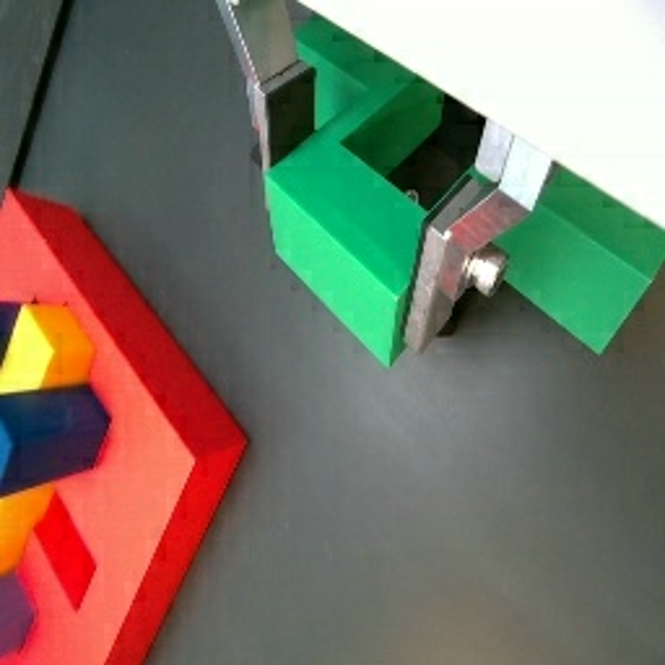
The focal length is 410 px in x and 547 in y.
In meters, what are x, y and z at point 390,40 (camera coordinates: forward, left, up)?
(0.078, -0.013, 0.043)

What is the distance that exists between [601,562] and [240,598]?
0.704ft

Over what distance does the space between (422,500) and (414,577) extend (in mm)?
34

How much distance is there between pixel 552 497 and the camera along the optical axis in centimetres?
19.9

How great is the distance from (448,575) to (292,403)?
4.59 inches

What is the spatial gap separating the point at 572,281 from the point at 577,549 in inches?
4.20

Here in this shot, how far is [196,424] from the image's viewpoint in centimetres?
24.8

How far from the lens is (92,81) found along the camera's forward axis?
34.6 cm

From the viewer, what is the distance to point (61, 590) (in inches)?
10.86

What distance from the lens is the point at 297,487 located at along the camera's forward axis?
10.19 inches

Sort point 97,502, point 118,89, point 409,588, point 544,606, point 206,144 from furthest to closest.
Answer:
point 118,89 > point 206,144 > point 97,502 > point 409,588 > point 544,606

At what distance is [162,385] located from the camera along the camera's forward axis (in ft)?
0.831

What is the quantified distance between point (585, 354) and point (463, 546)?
0.314 ft

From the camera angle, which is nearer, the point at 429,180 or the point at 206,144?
the point at 429,180

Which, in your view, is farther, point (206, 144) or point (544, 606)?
point (206, 144)

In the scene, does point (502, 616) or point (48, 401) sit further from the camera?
point (48, 401)

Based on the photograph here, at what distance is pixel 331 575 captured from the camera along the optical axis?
24.9 centimetres

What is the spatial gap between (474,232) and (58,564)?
319 mm

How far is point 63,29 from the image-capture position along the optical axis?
1.190 feet

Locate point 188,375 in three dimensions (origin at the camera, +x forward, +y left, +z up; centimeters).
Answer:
(28.0, 9.4, -2.1)

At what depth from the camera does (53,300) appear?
281mm

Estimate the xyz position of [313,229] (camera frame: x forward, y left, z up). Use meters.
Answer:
(0.151, 0.004, 0.029)

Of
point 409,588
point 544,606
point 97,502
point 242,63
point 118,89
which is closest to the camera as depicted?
point 242,63
